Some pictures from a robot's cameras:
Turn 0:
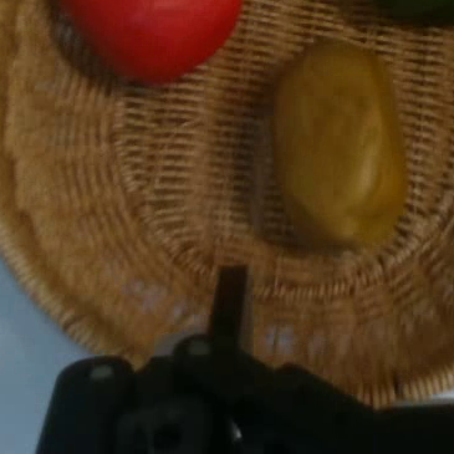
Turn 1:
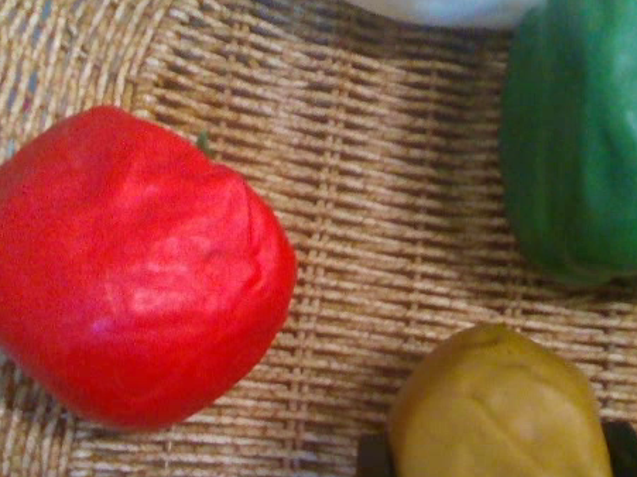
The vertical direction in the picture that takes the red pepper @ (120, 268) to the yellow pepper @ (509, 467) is down.
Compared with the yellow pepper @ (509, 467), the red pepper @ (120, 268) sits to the left in the photo.
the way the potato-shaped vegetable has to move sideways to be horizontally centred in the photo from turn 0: left.
